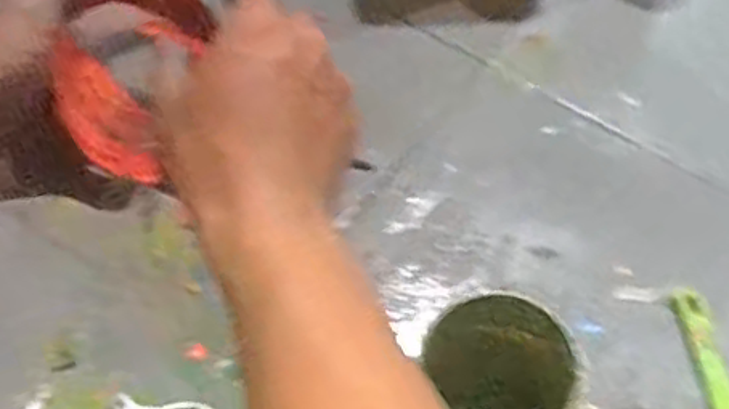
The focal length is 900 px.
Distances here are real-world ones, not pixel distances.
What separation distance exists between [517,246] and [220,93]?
0.479 metres

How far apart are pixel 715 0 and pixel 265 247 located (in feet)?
2.548

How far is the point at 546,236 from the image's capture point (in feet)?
2.631

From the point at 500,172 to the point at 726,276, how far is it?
0.222 metres

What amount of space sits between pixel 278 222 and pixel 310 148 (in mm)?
49

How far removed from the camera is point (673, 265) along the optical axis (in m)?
0.786

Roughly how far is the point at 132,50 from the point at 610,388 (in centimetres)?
47.2

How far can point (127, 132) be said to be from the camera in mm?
444

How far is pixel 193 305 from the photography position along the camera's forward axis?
0.751 m

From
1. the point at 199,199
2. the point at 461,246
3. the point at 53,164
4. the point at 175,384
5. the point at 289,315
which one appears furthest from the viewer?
the point at 461,246

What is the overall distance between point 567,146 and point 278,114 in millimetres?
543

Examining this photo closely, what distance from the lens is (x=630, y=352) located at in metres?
0.744

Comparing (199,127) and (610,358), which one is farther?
(610,358)

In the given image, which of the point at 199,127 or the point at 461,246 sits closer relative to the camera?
the point at 199,127

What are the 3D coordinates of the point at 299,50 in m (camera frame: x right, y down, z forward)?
(-0.027, -0.063, 0.379)

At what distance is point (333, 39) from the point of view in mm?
950

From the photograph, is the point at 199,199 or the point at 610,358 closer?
the point at 199,199

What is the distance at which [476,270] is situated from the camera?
0.782 m

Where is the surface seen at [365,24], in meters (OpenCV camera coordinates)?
(0.001, -0.190, 0.972)

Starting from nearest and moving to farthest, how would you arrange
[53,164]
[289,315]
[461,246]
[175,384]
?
1. [289,315]
2. [53,164]
3. [175,384]
4. [461,246]

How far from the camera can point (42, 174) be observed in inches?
16.42

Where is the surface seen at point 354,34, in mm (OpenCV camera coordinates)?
(-10, -178, 963)

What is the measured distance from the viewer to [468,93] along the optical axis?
35.30 inches
